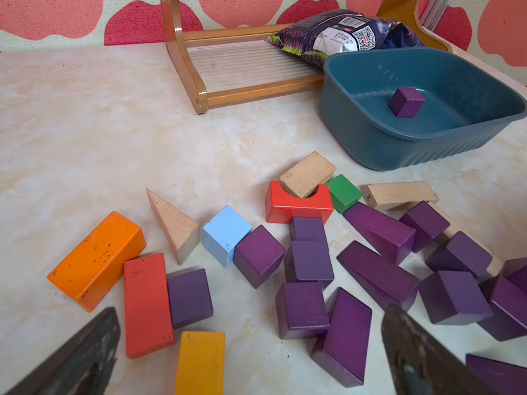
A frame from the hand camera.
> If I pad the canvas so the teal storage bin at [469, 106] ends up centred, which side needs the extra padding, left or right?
Right.
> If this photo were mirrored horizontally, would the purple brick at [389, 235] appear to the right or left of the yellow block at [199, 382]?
Left.
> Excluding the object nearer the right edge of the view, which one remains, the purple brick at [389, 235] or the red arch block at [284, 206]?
The red arch block.
